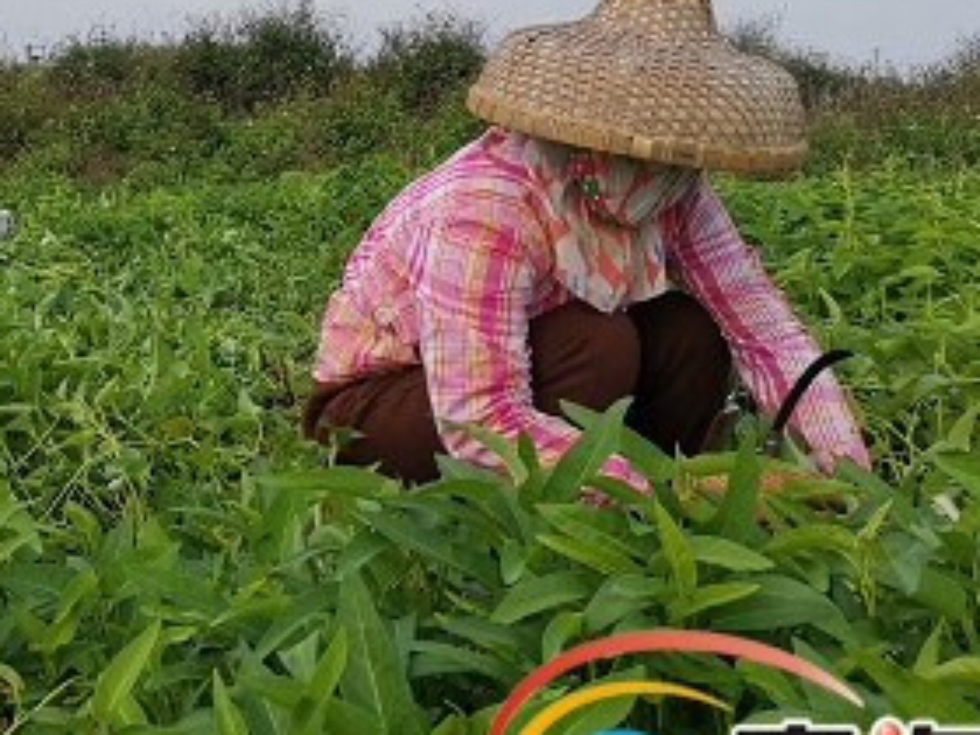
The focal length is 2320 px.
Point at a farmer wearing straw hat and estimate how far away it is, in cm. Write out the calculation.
Pixel: (579, 253)
Edges: (355, 463), (782, 71)
Apparent span = sqrt((782 - 355)^2 + (463 - 71)^2) = 580 px
Actual span ≈ 82.1 cm
Distance = focal length * actual span / apparent span = 2320 * 82.1 / 580 = 328.4 cm
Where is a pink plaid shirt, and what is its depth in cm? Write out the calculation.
Pixel: (502, 285)
Edges: (348, 271), (817, 348)
Apparent span = sqrt((817 - 348)^2 + (348 - 271)^2) = 475 px
Actual span ≈ 66.7 cm
Distance = focal length * actual span / apparent span = 2320 * 66.7 / 475 = 325.8 cm
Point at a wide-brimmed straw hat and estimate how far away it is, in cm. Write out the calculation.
Pixel: (645, 82)
Edges: (488, 61), (803, 110)
Apparent span = sqrt((803 - 488)^2 + (110 - 61)^2) = 319 px
Actual span ≈ 42.9 cm
Distance = focal length * actual span / apparent span = 2320 * 42.9 / 319 = 312.0 cm
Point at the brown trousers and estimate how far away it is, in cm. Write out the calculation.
Pixel: (558, 376)
Edges: (306, 432), (729, 351)
Apparent span = sqrt((729 - 306)^2 + (432 - 351)^2) = 431 px
Actual span ≈ 64.8 cm
Distance = focal length * actual span / apparent span = 2320 * 64.8 / 431 = 348.8 cm
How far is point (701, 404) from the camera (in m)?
3.549
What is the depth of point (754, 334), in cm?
345.2
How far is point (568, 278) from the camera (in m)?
3.353
